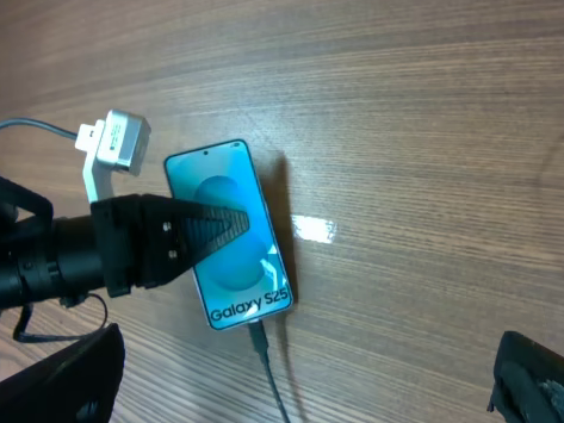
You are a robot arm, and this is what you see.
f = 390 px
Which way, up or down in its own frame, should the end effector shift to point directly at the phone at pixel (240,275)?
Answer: Down
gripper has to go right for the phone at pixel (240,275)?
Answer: No
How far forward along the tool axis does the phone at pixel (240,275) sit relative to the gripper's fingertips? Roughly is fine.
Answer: Roughly 18 cm
